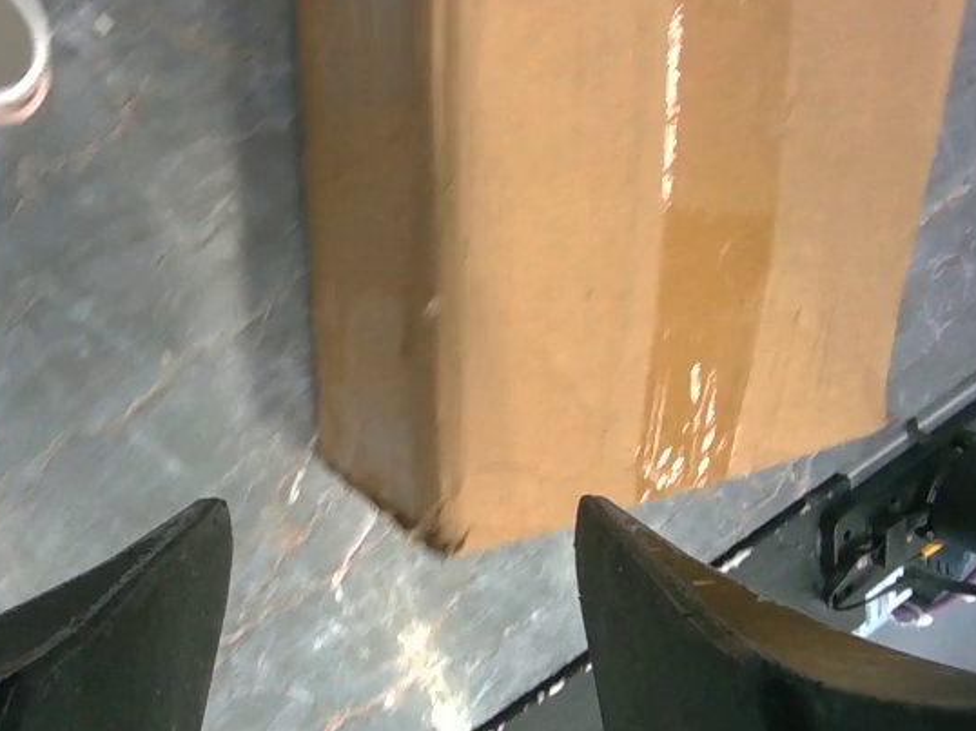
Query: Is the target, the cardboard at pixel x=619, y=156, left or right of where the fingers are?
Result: Right
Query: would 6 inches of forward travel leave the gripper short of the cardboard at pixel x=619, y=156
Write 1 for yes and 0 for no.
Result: 0
